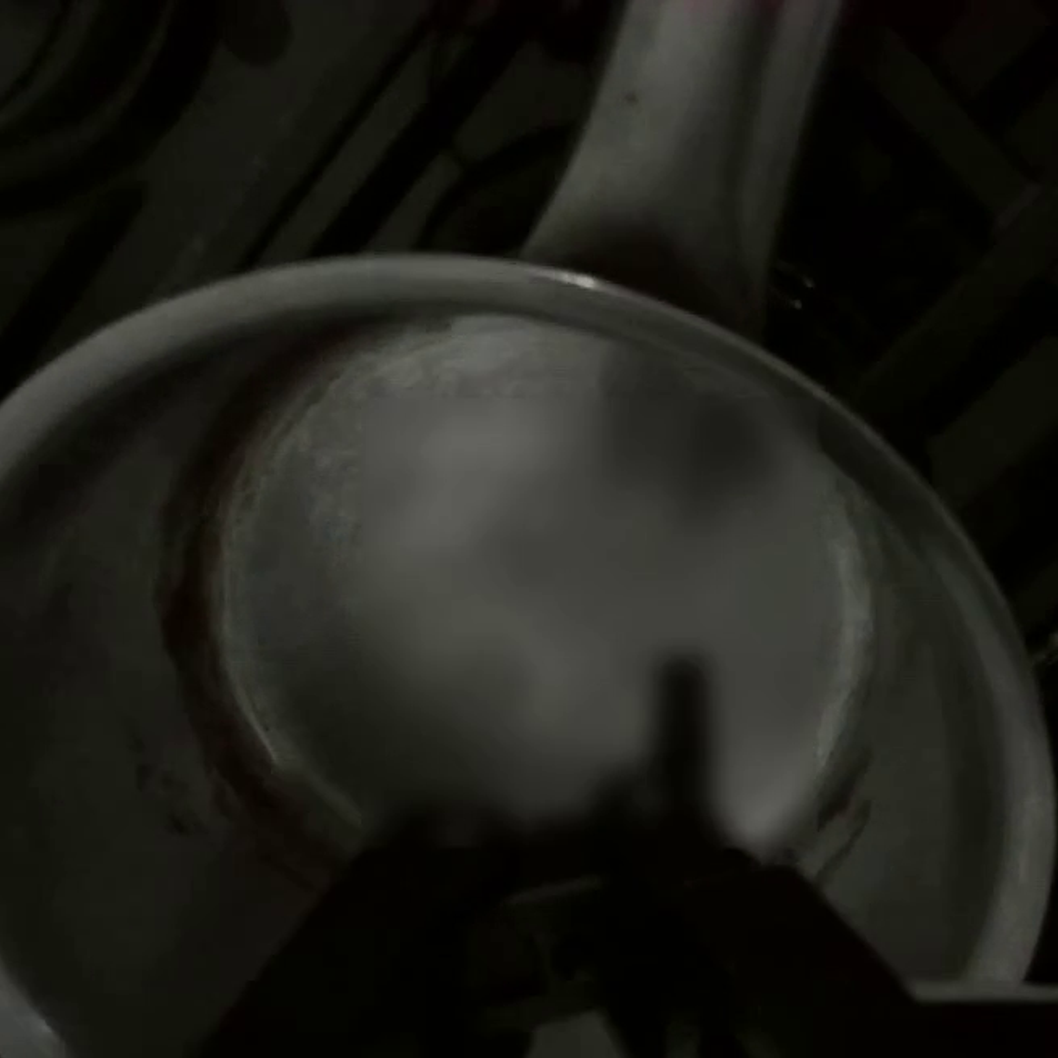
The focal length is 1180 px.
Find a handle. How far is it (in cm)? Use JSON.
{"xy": [684, 147], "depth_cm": 12.3}
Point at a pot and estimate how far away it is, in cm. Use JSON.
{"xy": [41, 678], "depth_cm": 17.3}
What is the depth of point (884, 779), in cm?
21.1
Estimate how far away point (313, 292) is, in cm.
12.6
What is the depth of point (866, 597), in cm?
21.5
